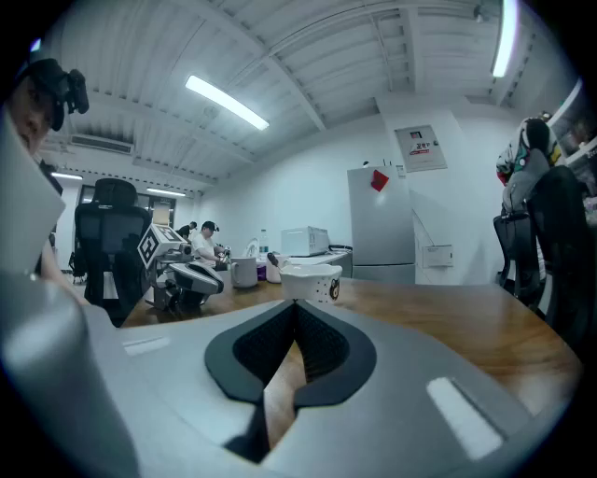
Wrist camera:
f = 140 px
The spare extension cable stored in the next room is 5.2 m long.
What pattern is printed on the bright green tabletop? The tabletop is not bright green; it is brown with a wood-grain appearance.
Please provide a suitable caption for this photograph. A fisheye view over a gripper shows a wooden table in a white-walled workspace with people in the background.
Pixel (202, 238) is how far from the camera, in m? Roughly 1.87 m from the viewpoint.
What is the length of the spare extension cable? 5.2 m
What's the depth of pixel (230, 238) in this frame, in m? 2.96 m or so.
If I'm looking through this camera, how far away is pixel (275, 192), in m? Close to 2.37 m.
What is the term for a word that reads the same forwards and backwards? Such a word is called a palindrome.
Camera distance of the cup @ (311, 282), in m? The camera is 0.17 m from the cup @ (311, 282).
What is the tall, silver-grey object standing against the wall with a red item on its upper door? A refrigerator
